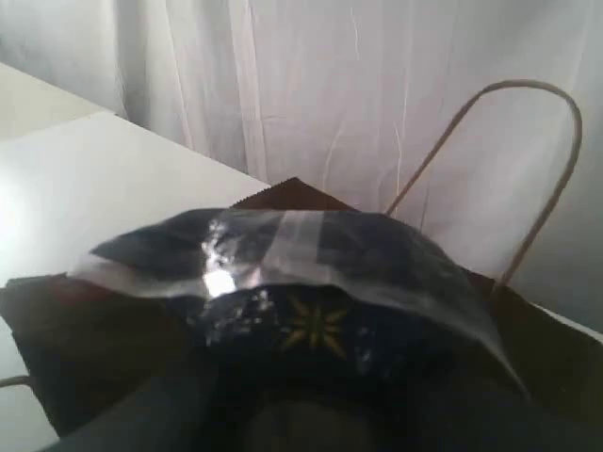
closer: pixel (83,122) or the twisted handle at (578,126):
the twisted handle at (578,126)
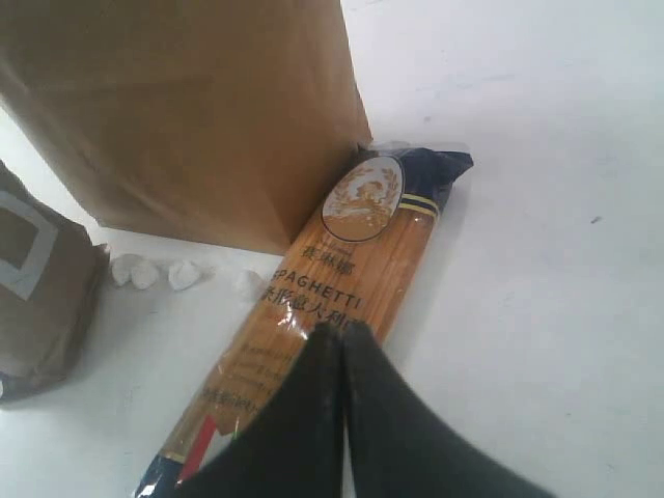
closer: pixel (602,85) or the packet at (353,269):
the packet at (353,269)
